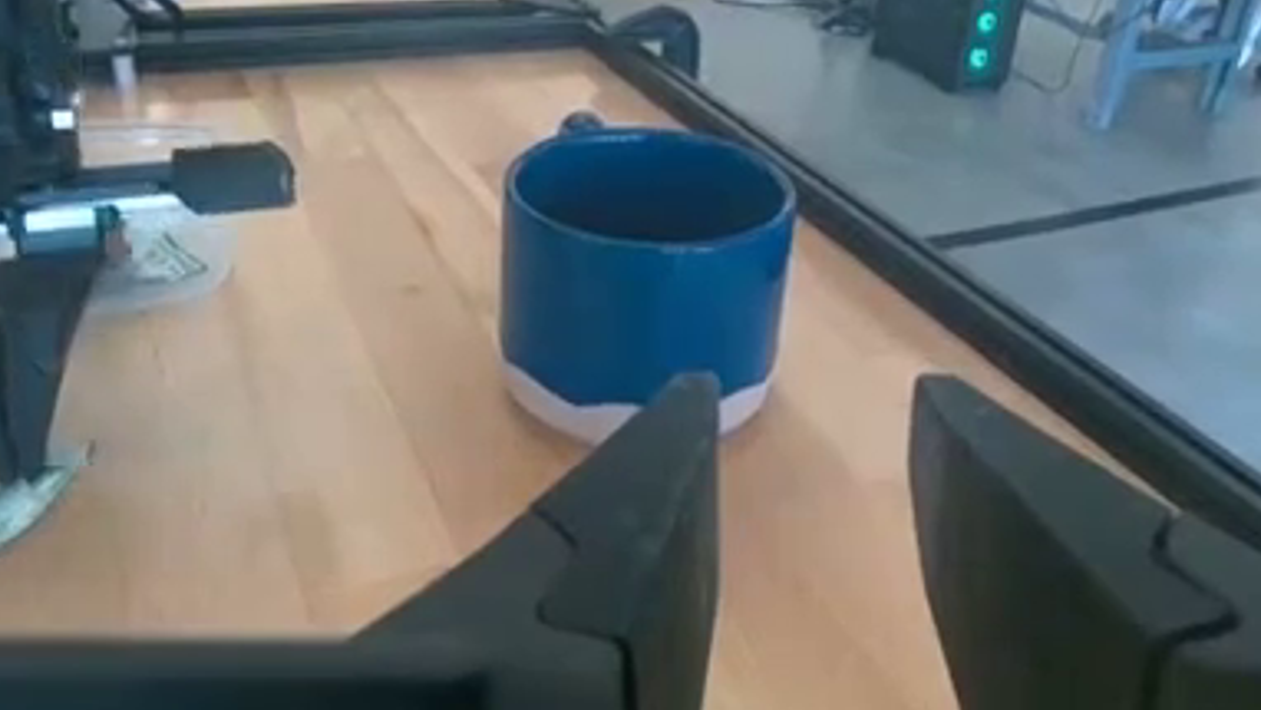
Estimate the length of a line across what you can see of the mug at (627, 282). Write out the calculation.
Physical span ≈ 9.6 cm
Edges: (500, 264), (784, 306)
Span in the image = √((784 - 500)² + (306 - 264)²) = 287 px
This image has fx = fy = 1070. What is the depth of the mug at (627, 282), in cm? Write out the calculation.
Depth = focal length × physical span / span in the image = 1070 × 9.6 / 287 = 35.8 cm
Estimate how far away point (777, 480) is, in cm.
35.9
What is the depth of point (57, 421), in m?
0.354
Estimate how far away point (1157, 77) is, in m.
3.704
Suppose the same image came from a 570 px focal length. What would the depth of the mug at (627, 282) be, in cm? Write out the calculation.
Depth = focal length × physical span / span in the image = 570 × 9.6 / 287 = 19.1 cm
